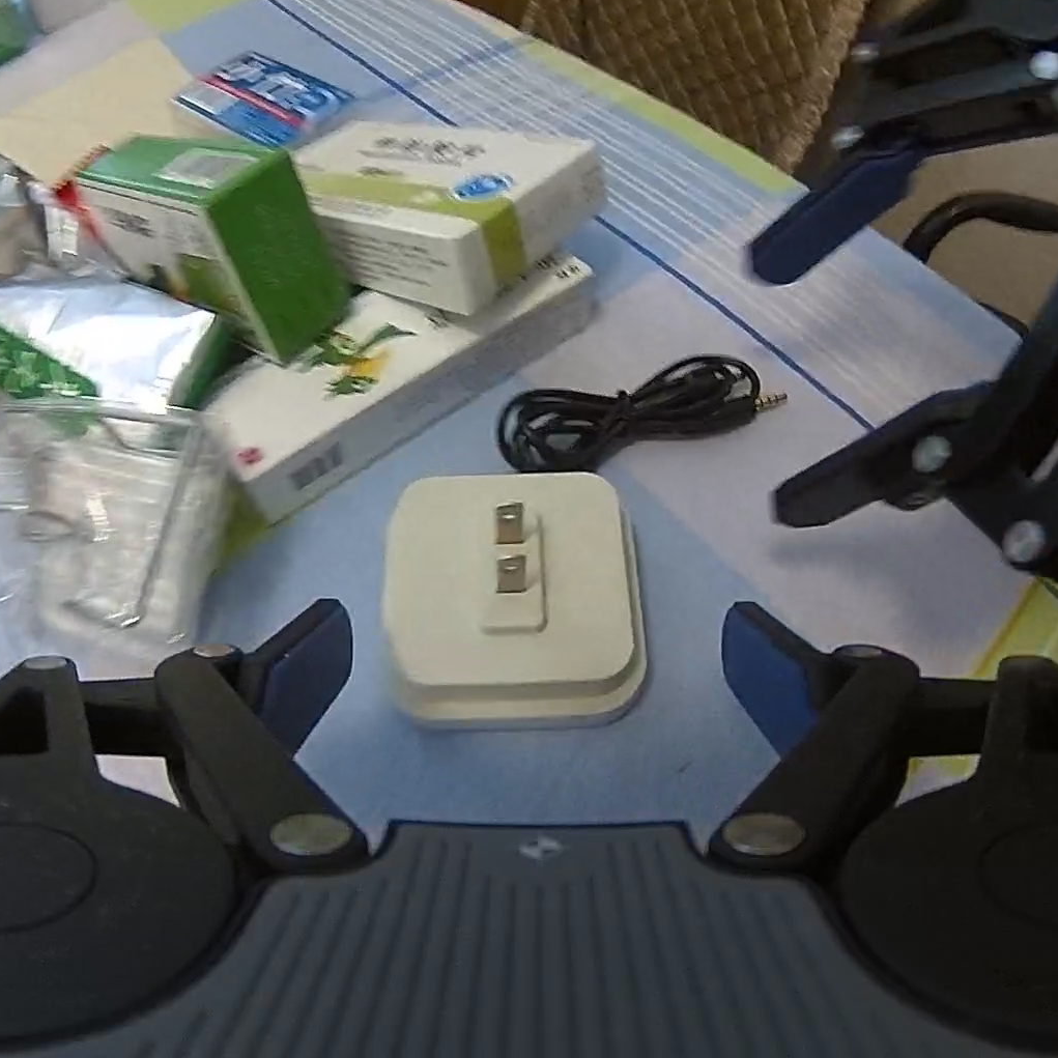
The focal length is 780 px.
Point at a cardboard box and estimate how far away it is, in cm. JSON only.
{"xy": [396, 366], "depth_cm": 21.3}
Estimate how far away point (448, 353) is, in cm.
21.6
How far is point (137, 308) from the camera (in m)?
0.206
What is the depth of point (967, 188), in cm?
69.0
